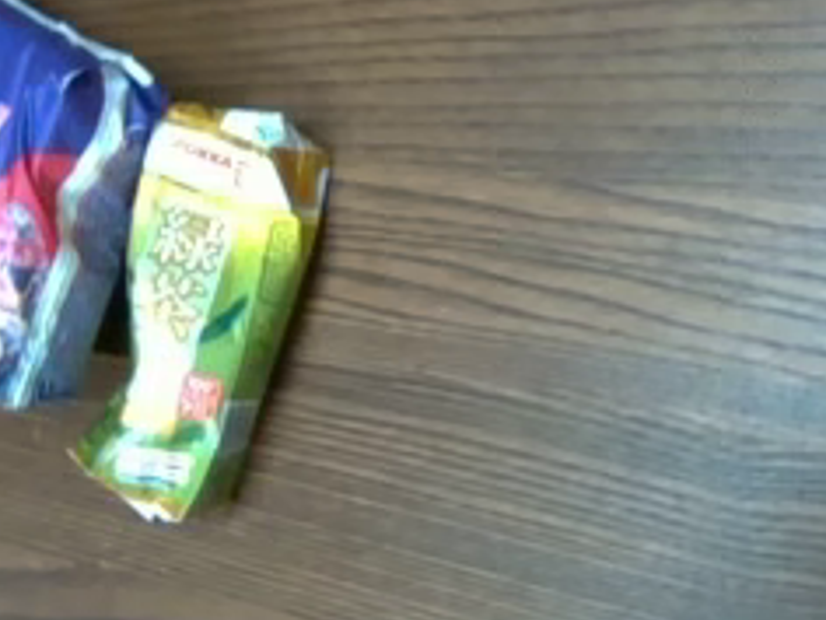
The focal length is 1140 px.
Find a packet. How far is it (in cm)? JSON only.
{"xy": [229, 204], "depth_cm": 37.7}
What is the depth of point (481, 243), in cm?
38.4
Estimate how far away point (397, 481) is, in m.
0.389
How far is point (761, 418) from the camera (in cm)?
34.7
